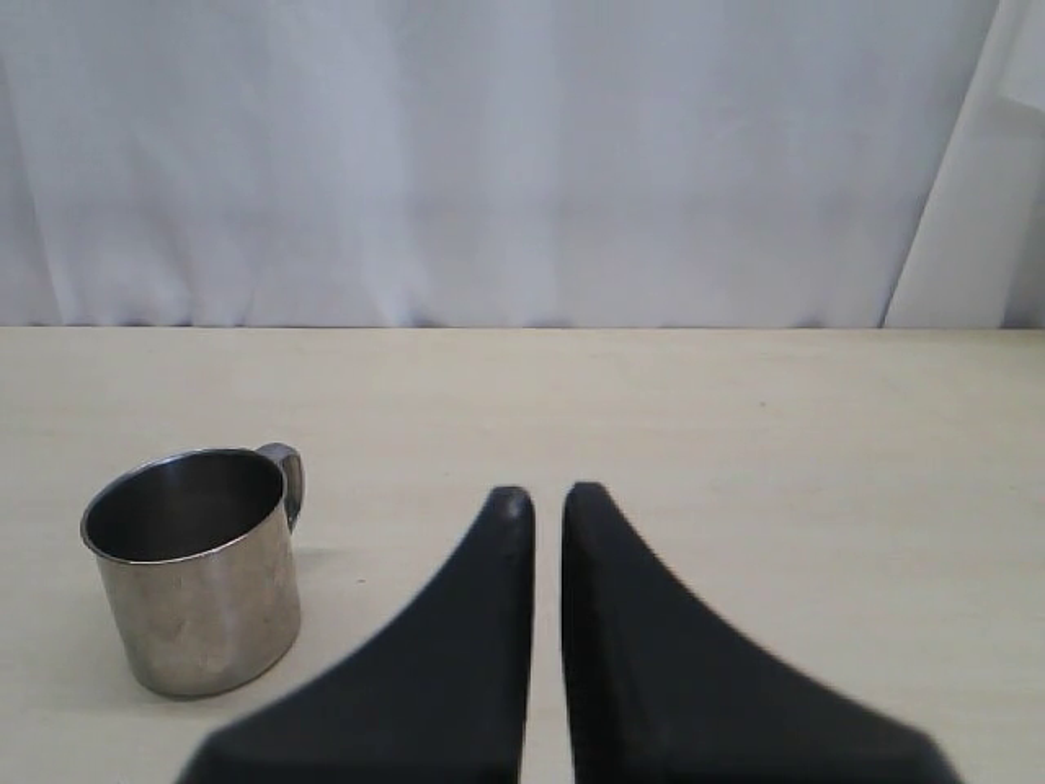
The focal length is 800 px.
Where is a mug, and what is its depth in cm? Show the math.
Position in the image: (186, 534)
Endpoints: (188, 452), (207, 695)
Span in the image = sqrt((207 - 188)**2 + (695 - 452)**2) = 244 px
True span ~ 11.1 cm
Depth = focal length * true span / span in the image = 800 * 11.1 / 244 = 36.4 cm
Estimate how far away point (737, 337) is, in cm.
71.3
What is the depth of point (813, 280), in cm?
71.0
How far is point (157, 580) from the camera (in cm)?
32.5
